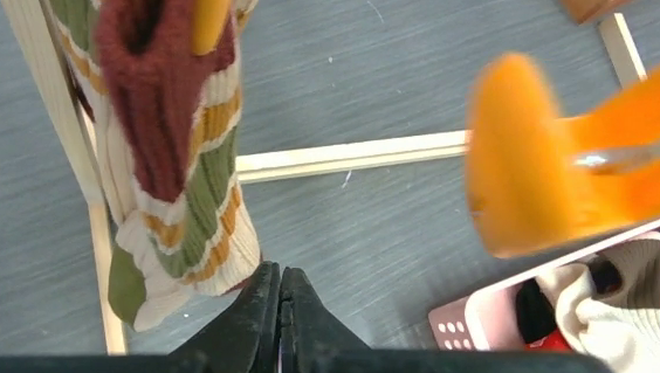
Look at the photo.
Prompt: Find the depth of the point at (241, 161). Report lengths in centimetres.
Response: roughly 40.1 centimetres

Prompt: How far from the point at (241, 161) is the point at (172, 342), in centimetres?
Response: roughly 15.2 centimetres

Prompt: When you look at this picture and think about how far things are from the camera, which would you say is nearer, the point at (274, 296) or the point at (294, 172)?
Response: the point at (274, 296)

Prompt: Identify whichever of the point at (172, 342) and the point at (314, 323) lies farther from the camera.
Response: the point at (172, 342)

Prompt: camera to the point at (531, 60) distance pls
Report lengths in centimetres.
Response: roughly 59.4 centimetres

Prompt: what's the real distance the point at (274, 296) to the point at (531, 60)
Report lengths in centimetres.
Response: roughly 56.1 centimetres

